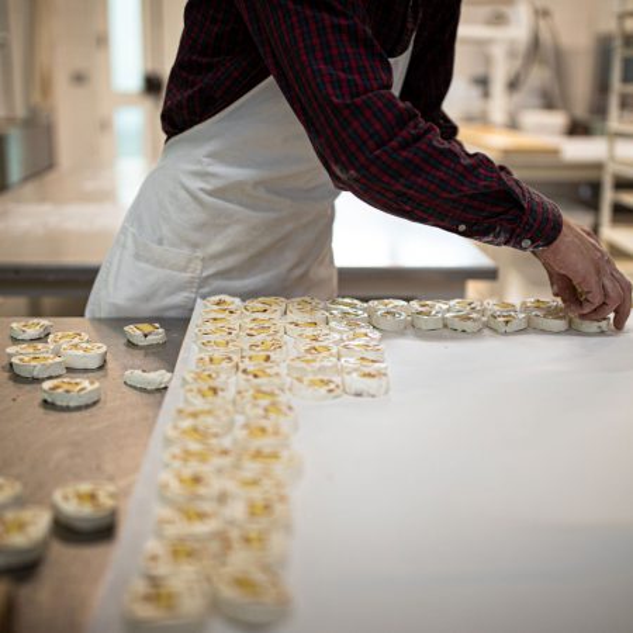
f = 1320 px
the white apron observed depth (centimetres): 214
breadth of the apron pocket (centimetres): 16
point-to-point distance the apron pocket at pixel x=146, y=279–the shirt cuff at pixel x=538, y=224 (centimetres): 65
